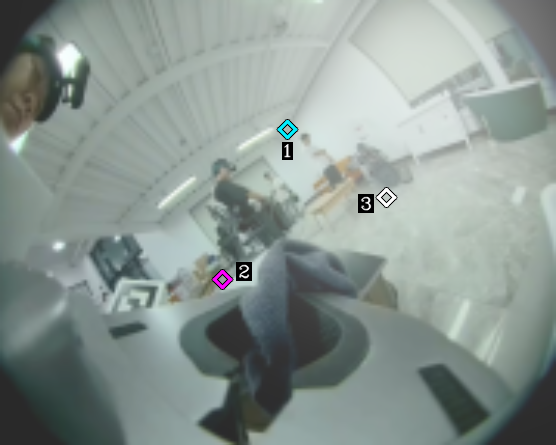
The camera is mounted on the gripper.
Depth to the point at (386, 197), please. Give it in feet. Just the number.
5.6
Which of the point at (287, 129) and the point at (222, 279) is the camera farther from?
point at (287, 129)
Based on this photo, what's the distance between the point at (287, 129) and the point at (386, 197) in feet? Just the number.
13.5
